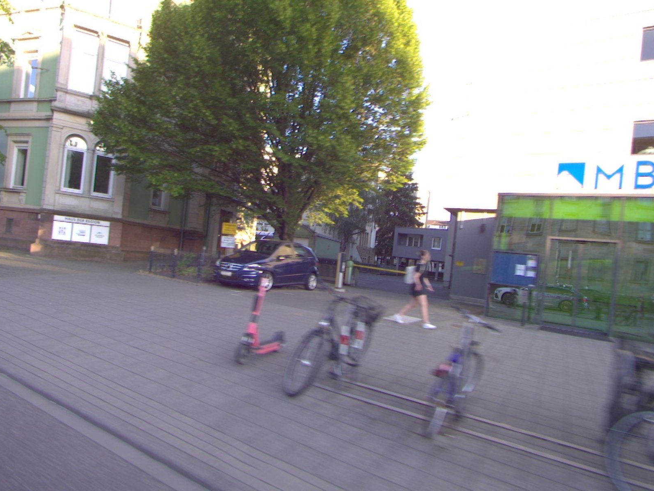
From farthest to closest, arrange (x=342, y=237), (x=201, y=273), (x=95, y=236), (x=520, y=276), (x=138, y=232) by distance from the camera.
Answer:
(x=342, y=237) → (x=138, y=232) → (x=95, y=236) → (x=201, y=273) → (x=520, y=276)

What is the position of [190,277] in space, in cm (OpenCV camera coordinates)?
(-450, 100, 1300)

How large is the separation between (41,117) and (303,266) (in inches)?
531

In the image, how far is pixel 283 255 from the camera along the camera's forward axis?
1363 cm

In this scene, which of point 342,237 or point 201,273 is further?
point 342,237

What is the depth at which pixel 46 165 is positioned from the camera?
54.7 ft

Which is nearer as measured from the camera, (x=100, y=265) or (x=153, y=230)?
(x=100, y=265)

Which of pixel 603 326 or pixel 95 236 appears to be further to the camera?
pixel 95 236

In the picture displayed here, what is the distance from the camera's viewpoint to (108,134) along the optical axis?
11.7 m

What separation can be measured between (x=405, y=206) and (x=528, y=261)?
180 ft

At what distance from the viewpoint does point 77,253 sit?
1578 centimetres

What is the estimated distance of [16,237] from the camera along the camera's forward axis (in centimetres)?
1689

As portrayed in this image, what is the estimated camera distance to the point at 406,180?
1879 cm

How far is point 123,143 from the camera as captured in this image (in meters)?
11.9

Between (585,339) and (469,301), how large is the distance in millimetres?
7649

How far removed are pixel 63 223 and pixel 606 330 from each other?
752 inches

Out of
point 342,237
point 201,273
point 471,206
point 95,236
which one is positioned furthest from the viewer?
point 342,237

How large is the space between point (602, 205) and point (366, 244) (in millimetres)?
50878

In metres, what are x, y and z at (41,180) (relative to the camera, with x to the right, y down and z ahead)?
(-12.36, -2.70, 16.82)

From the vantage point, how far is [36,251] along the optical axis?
1509cm

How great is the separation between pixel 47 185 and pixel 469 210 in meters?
17.6

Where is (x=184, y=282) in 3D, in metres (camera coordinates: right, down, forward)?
(-4.46, 1.12, 12.32)

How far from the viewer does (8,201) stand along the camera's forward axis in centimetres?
1734
